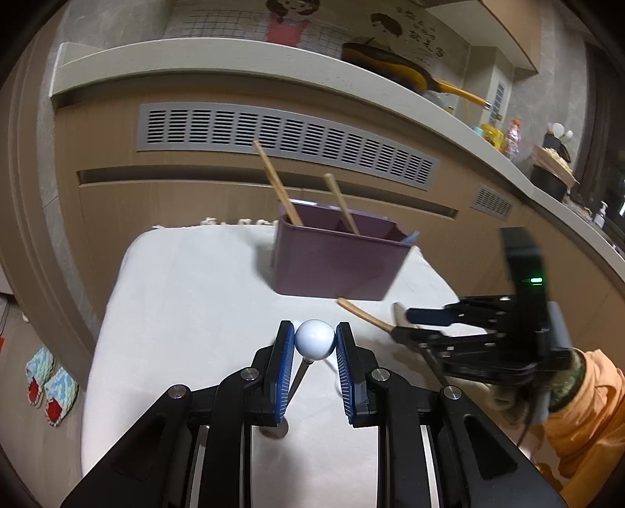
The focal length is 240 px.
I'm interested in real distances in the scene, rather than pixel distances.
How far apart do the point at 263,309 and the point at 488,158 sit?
62.6 centimetres

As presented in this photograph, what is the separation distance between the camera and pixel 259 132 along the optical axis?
33.6cm

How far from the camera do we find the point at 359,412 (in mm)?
68

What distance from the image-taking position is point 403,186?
473mm

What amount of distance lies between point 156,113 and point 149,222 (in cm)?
19.5

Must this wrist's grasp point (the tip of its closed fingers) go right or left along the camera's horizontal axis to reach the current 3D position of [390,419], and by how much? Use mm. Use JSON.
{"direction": "right", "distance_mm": 23}

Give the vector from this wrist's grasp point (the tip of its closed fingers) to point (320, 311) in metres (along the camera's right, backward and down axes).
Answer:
(0.009, -0.185, 0.028)

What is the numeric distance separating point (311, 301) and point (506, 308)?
0.24m

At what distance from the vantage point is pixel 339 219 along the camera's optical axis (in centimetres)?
35.3

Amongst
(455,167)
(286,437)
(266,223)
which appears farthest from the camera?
(455,167)

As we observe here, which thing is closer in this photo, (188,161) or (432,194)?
(188,161)

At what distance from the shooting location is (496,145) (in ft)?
2.43

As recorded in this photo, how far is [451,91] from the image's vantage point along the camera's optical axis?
0.51m

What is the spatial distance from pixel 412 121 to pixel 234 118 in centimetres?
32.0

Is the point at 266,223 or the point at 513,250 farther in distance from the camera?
the point at 266,223

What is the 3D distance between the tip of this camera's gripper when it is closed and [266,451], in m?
0.13

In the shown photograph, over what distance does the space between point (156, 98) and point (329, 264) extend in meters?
0.37

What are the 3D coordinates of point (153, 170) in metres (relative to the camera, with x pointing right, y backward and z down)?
(-0.270, -0.317, -0.158)

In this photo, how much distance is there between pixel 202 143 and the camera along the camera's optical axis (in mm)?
316

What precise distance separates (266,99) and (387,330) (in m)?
0.39

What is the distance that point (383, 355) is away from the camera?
276 millimetres

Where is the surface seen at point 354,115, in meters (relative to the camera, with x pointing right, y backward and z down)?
(0.071, -0.358, -0.259)

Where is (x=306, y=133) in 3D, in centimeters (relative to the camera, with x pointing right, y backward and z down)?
(-1.3, -35.8, -21.6)

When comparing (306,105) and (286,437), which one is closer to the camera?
(286,437)

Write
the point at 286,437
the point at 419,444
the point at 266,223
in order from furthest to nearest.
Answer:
the point at 266,223
the point at 286,437
the point at 419,444

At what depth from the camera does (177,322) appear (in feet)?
0.78

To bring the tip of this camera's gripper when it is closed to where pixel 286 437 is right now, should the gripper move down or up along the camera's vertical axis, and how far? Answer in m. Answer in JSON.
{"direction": "down", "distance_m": 0.118}
